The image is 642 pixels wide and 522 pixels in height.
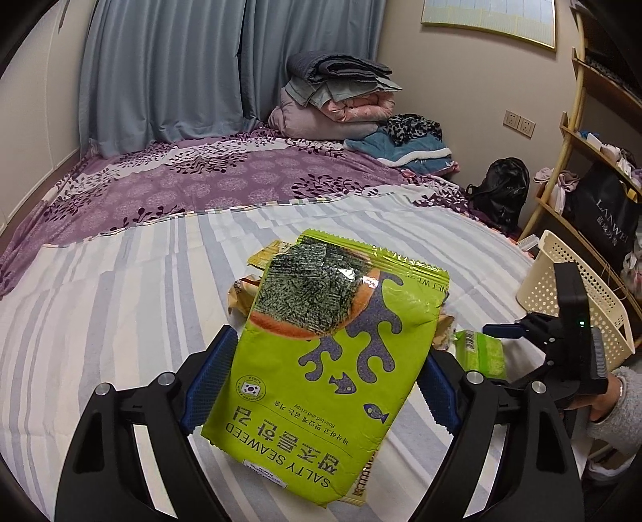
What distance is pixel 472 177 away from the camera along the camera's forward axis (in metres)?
1.093

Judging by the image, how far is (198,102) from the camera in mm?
984

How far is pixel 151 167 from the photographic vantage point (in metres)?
0.753

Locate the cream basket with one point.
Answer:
[604, 313]

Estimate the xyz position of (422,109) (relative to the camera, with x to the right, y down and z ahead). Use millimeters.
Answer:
(642, -947, 1211)

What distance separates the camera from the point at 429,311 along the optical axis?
94 mm

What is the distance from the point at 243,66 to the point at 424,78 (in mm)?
1067

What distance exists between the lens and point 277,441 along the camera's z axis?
8.5 cm

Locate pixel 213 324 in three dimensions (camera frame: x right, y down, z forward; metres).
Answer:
(-0.112, 0.065, 0.241)

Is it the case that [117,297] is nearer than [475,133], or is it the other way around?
[117,297]

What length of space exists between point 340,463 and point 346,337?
5.7 cm

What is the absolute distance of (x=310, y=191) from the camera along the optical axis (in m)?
0.734

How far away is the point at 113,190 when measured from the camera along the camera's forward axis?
597 millimetres

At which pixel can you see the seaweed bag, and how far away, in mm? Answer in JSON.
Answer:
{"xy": [321, 361], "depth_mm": 95}

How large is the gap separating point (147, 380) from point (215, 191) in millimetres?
587

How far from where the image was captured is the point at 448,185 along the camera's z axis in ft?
3.533

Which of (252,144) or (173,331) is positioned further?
(252,144)

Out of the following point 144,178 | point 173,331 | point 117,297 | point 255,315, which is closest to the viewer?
point 255,315

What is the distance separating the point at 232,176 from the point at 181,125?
69.1cm
